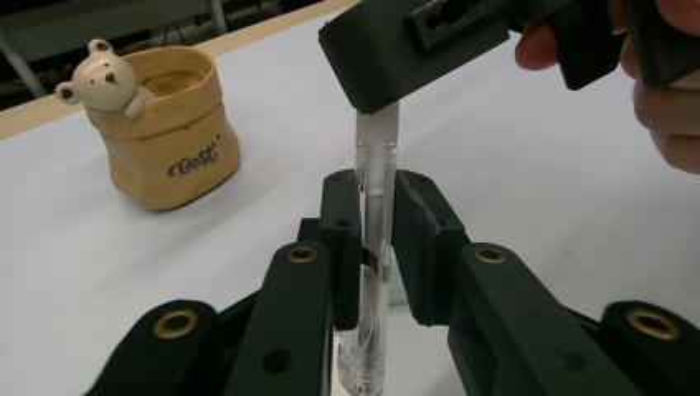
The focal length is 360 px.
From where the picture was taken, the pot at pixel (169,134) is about 205 millimeters away.
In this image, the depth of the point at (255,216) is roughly 237 millimeters.
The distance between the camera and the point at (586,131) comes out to 297 millimeters.
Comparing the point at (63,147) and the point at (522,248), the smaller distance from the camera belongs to the point at (522,248).
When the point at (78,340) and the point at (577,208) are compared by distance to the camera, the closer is the point at (78,340).
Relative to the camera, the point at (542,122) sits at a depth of 306 millimeters.
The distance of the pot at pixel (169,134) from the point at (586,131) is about 316 millimeters.
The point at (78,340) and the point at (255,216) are 112 millimeters apart.
